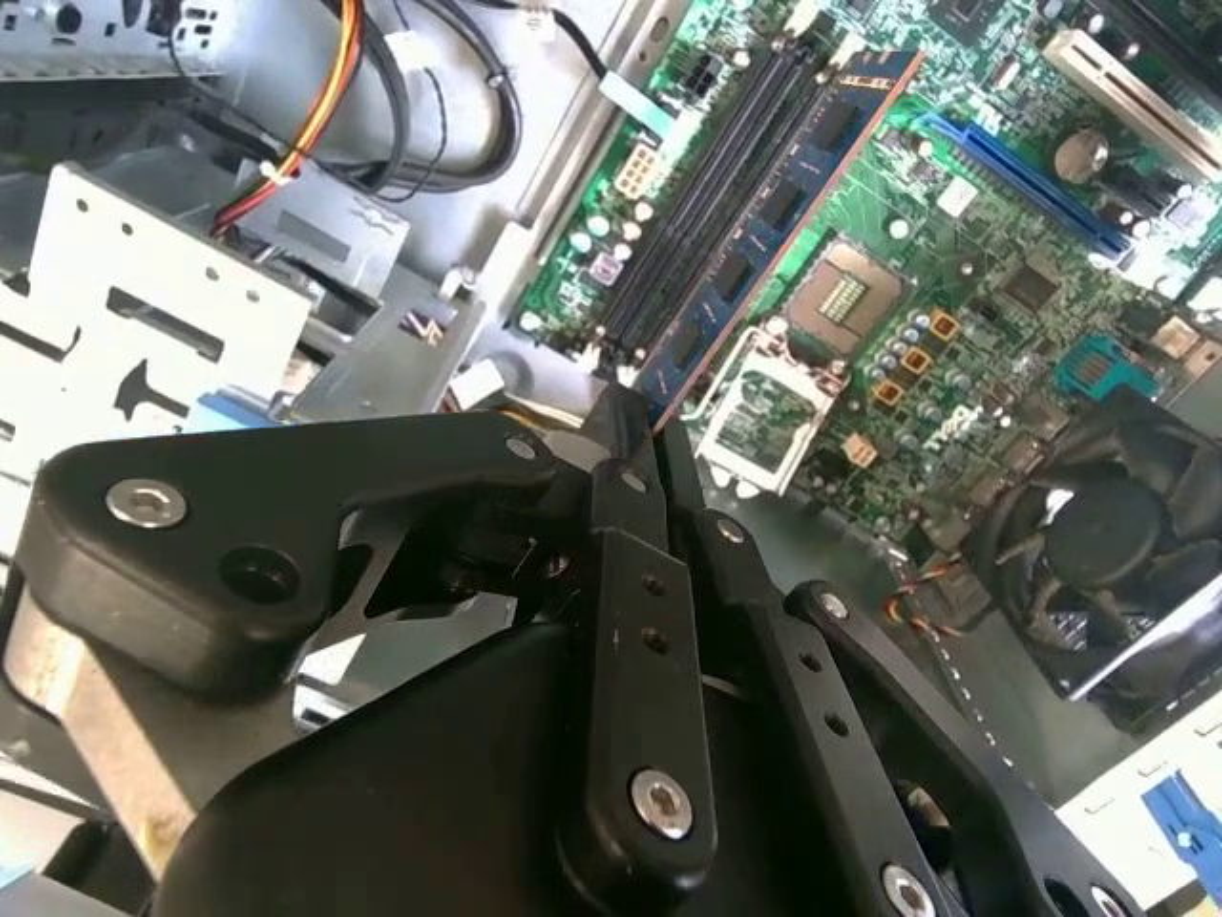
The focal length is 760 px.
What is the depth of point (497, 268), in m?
0.329
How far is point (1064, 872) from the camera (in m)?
0.079
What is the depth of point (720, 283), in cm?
15.3
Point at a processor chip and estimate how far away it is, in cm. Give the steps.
Pixel: (842, 300)
Edge pixels: (816, 336), (873, 260)
Size in the image = sqrt((873 - 816)^2 + (336 - 260)^2) = 95 px
Physical size ≈ 4.0 cm
Depth = focal length * physical size / size in the image = 760 * 4.0 / 95 = 32.0 cm
